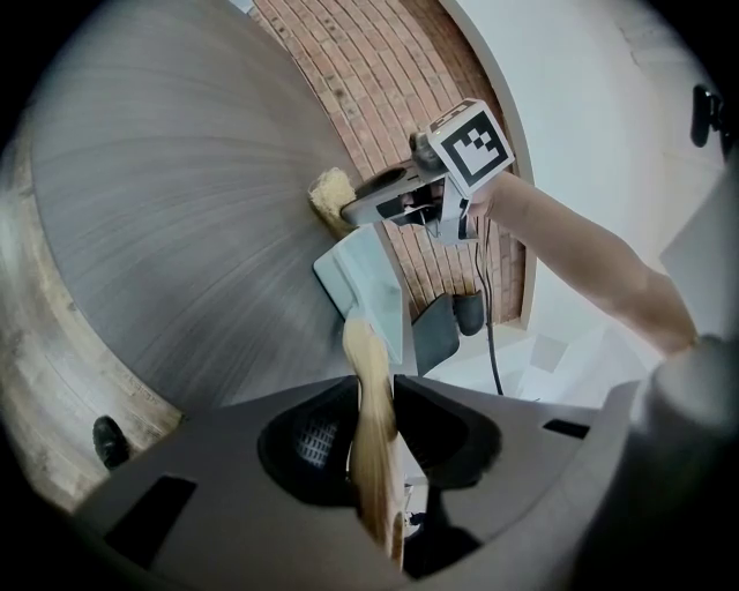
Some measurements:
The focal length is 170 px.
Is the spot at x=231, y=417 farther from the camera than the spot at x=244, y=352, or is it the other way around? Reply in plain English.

The spot at x=244, y=352, by depth.

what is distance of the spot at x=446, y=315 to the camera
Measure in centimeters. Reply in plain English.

90.3 centimeters or so.

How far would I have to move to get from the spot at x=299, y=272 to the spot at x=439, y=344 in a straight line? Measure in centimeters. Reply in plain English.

104.1 centimeters or so.

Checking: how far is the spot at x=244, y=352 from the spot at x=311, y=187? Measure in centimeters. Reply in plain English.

Best guess: 21.2 centimeters.

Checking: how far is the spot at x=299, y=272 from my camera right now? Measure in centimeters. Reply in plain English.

The depth is 13.8 centimeters.

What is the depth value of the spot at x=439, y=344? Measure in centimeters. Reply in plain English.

100.8 centimeters.

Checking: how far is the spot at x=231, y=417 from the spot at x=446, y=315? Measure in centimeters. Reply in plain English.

Roughly 97.3 centimeters in a straight line.

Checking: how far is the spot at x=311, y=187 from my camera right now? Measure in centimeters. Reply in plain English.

Maybe 20.1 centimeters.

